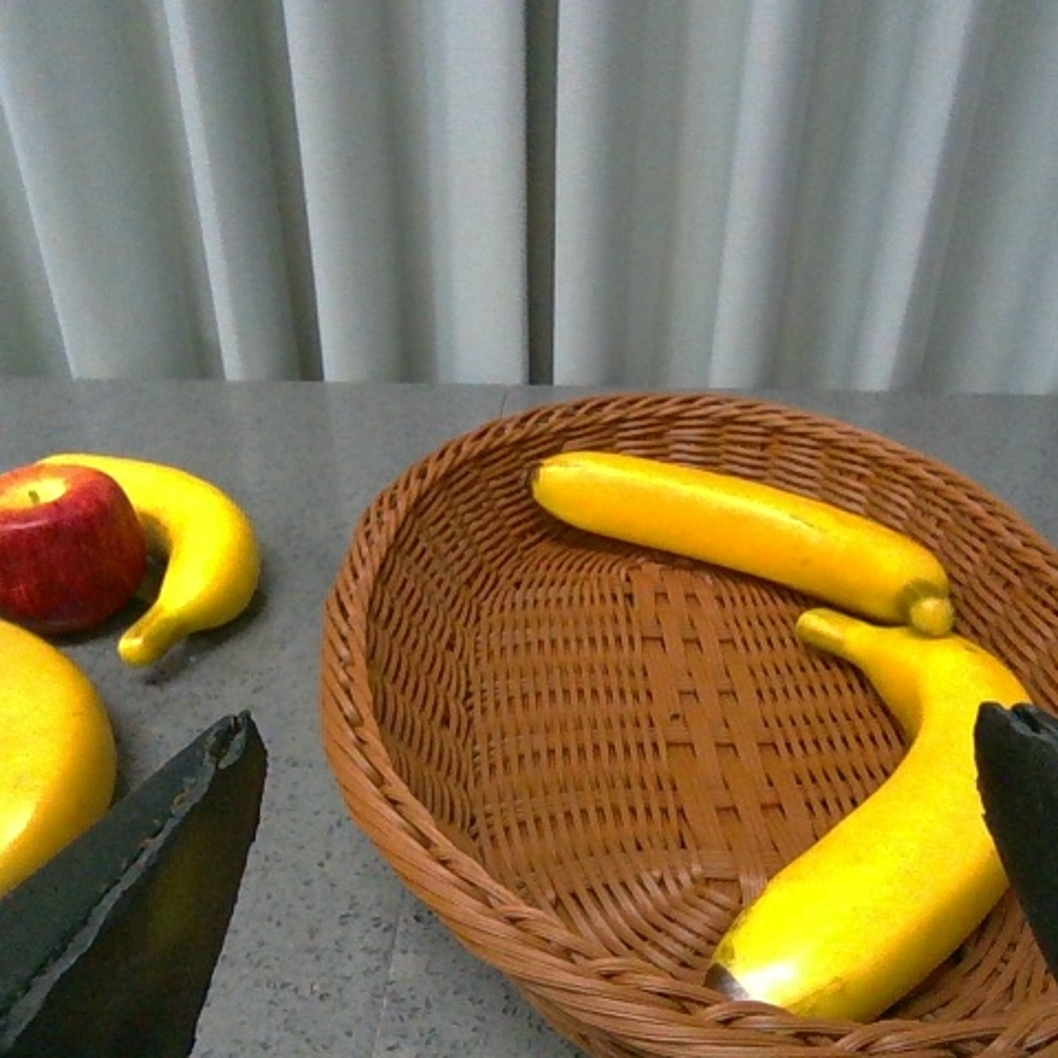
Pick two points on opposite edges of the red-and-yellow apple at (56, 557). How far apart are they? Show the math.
Real span ~ 7.3 cm
Edges: (33, 464), (75, 630)
Span in the image = sqrt((75 - 33)**2 + (630 - 464)**2) = 171 px
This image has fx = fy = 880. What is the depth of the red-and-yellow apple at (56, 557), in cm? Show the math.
Depth = focal length * real span / span in the image = 880 * 7.3 / 171 = 37.6 cm
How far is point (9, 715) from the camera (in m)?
0.28
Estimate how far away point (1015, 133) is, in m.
0.58
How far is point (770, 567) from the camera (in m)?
0.37
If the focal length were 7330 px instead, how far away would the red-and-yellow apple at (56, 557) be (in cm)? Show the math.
Depth = focal length * real span / span in the image = 7330 * 7.3 / 171 = 312.9 cm
